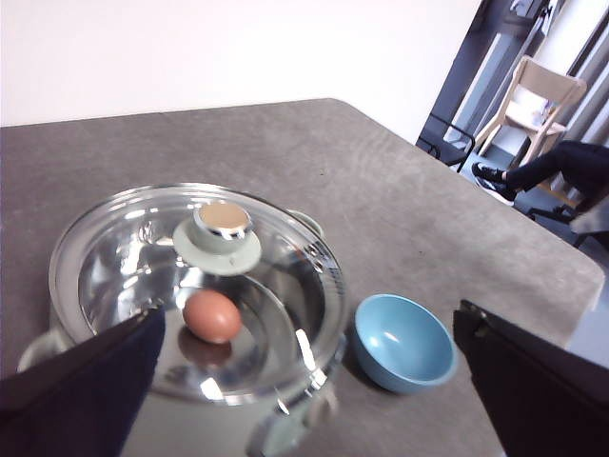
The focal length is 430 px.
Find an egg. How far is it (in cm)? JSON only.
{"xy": [211, 315], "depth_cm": 40.3}
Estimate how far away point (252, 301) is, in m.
0.472
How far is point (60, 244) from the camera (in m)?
0.345
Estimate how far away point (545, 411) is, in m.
0.092
